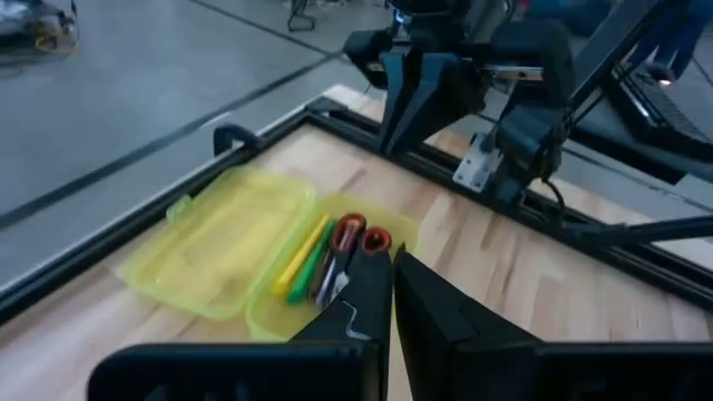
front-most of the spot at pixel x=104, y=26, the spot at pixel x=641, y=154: the spot at pixel x=641, y=154
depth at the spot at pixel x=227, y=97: 2.27 meters
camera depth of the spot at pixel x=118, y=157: 1.72 meters
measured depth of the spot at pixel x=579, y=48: 0.47 meters
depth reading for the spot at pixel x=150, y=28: 2.79 meters
